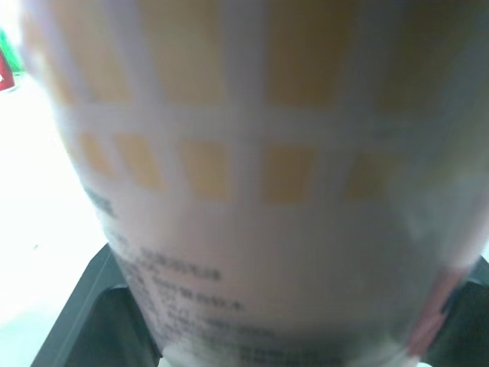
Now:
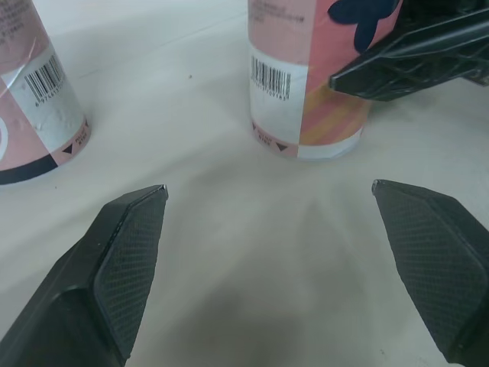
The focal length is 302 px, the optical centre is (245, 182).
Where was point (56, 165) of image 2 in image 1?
out of view
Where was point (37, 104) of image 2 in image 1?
out of view
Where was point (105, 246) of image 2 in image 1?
on the gripper
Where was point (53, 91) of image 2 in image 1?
out of view
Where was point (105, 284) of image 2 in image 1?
on the gripper
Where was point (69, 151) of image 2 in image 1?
out of view
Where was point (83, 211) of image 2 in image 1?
out of view
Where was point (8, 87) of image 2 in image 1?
out of view
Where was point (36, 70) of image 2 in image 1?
out of view
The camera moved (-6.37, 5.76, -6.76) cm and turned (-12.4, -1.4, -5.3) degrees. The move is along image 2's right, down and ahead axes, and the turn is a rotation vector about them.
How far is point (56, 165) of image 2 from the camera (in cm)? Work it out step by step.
In image 1: out of view, so can't triangulate
Depth by eye ≈ 16.3 cm
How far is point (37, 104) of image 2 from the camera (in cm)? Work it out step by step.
In image 1: out of view, so can't triangulate
Depth by eye ≈ 14.6 cm
